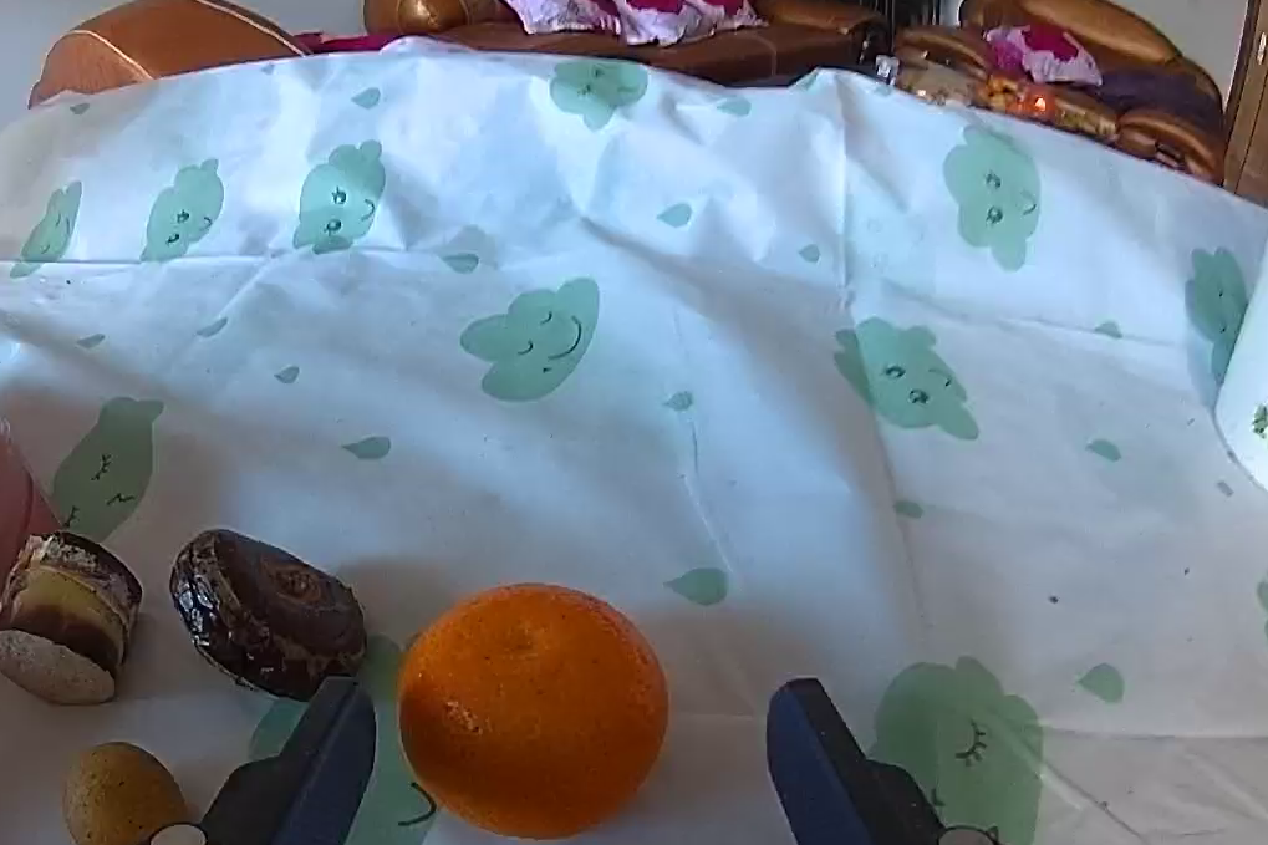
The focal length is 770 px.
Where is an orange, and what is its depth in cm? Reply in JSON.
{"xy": [533, 695], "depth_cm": 11.5}
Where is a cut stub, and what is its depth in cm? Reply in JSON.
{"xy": [70, 605], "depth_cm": 13.9}
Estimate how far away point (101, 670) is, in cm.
14.0
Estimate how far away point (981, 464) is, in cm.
20.0
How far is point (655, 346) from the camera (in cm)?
23.8
